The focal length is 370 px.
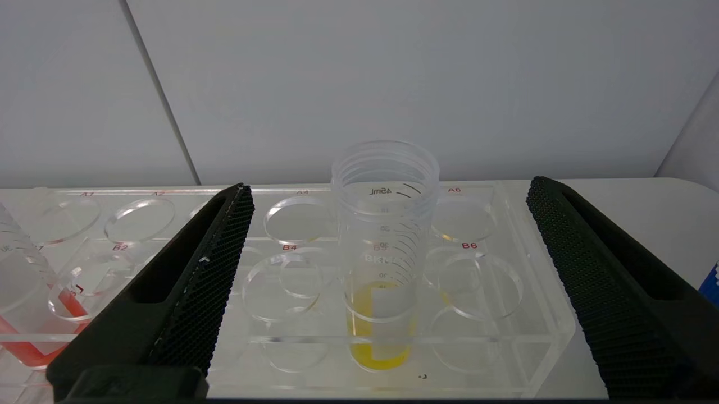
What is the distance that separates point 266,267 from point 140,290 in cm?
14.4

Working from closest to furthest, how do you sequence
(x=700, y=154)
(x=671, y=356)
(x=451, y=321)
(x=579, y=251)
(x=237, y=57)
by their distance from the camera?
(x=671, y=356), (x=579, y=251), (x=451, y=321), (x=237, y=57), (x=700, y=154)

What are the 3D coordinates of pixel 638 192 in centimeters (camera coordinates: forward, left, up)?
(28.1, -21.5, 1.1)

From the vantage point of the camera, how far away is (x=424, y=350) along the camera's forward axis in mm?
180

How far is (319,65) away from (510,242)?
17.8 cm

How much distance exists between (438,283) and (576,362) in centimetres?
7.8

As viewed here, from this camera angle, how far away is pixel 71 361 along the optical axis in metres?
0.063

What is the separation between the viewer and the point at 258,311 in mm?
199

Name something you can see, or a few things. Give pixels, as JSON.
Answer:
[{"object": "yellow-pigment tube", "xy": [383, 253]}]

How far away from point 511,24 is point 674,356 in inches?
9.01

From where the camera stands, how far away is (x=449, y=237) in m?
0.244

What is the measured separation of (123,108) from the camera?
0.275 meters

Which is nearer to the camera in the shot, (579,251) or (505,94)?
(579,251)

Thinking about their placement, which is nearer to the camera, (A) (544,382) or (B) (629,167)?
(A) (544,382)

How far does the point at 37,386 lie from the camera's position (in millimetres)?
175

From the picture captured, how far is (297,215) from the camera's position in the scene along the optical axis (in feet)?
0.863

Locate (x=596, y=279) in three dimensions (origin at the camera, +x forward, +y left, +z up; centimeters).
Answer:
(8.6, -5.6, -1.7)

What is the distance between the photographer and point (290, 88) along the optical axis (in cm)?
26.4
